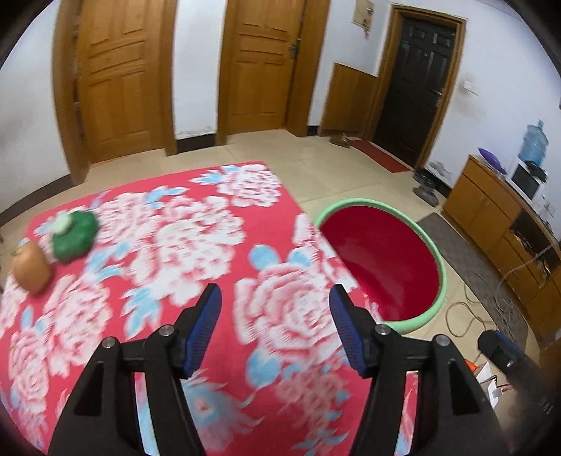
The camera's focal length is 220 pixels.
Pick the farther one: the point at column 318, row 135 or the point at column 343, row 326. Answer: The point at column 318, row 135.
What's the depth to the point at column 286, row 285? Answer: Approximately 0.23 m.
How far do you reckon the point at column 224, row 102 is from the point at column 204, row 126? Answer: Approximately 0.26 m.
